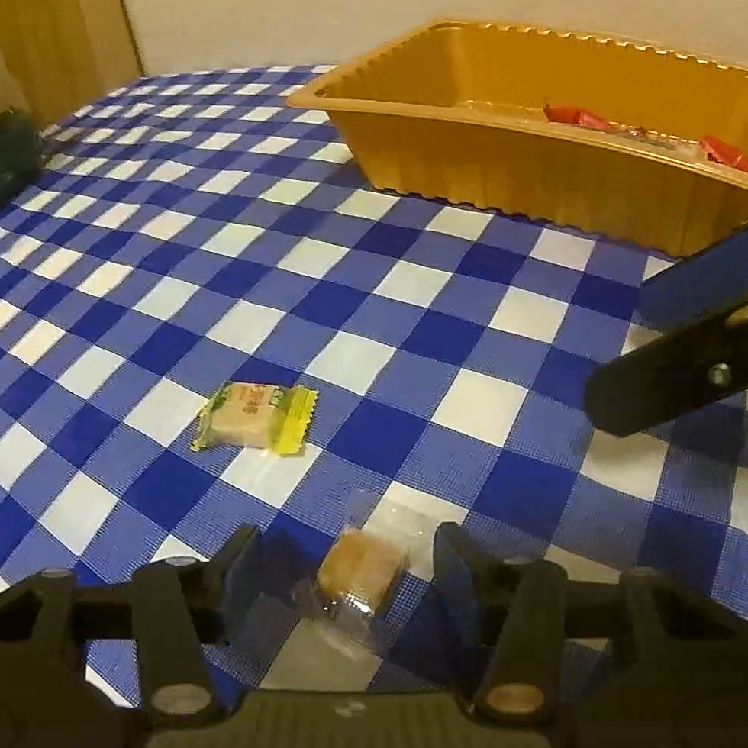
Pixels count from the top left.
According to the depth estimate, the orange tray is 23 centimetres from the camera.
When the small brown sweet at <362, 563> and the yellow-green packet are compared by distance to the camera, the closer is the small brown sweet.
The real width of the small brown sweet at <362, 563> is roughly 2 centimetres.
